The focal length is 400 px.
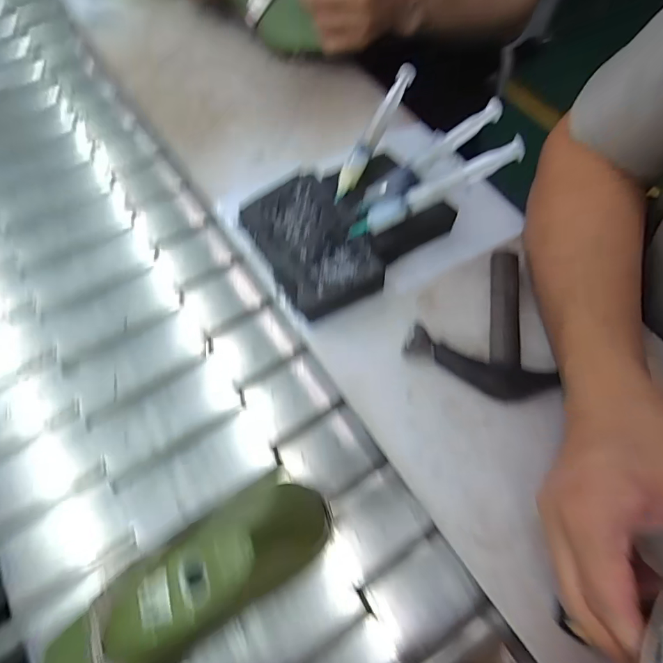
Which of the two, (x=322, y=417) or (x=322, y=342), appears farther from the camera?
(x=322, y=417)

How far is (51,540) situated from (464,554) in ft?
1.06

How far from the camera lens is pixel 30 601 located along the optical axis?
0.994 feet

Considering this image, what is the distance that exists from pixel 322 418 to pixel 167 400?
14.5cm

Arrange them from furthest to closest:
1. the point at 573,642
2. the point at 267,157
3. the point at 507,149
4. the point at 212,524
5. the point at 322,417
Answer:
the point at 267,157 → the point at 322,417 → the point at 507,149 → the point at 573,642 → the point at 212,524

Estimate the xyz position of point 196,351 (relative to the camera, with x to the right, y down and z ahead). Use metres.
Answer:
(-0.133, 0.020, 0.388)

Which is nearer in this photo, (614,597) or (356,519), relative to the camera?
(614,597)

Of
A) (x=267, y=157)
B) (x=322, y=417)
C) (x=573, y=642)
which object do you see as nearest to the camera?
(x=573, y=642)

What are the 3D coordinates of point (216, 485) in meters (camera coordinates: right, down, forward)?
(-0.097, 0.130, 0.334)

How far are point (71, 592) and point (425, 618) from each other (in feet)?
0.89

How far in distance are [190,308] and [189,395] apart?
91 mm

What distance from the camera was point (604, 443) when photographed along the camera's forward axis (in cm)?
21.1

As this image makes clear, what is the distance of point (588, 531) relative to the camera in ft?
0.68

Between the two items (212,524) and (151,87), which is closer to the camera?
(212,524)

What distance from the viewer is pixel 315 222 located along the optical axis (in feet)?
1.13

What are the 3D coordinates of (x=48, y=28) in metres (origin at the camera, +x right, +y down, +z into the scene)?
(-0.426, -0.455, 0.594)

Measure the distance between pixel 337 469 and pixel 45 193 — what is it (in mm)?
484

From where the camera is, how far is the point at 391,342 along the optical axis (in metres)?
0.33

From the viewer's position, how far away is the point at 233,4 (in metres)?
0.48

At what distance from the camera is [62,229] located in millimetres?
455

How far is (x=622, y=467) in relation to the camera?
199mm

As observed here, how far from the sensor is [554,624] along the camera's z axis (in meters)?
0.25

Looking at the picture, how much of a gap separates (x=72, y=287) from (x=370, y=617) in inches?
16.44
